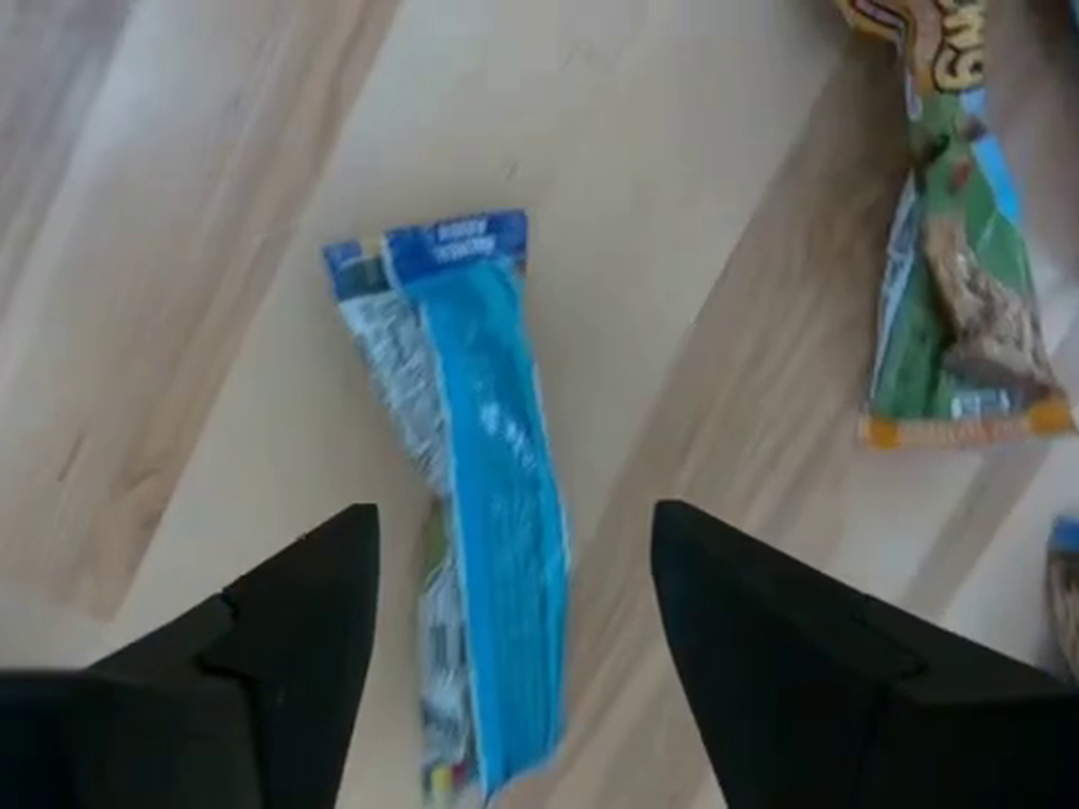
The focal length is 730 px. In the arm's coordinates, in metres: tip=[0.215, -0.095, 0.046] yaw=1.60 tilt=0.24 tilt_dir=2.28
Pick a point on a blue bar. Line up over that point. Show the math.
Blue bar: at (473, 450)
Spot straight below the gripper: (477, 480)
Error right in the image ≈ -0.001 m
Error up in the image ≈ 0.006 m
Image right, in the arm's axes = (cos(yaw), sin(yaw)) = (cos(1.60), sin(1.60)) = (-0.029, 1.000)
Image up, in the arm's axes = (-sin(yaw), cos(yaw)) = (-1.000, -0.029)
Move = error right · image right + error up · image up = -0.001 · (-0.029, 1.000) + 0.006 · (-1.000, -0.029) = (-0.006, -0.001) m
New position = tip + move = (0.215, -0.095) + (-0.006, -0.001) = (0.209, -0.096) m
Length of the move = √((-0.006)² + (-0.001)²) = 0.006 m
Lined up to begin with (within 0.02 m)? 0.006 < 0.02, so yes
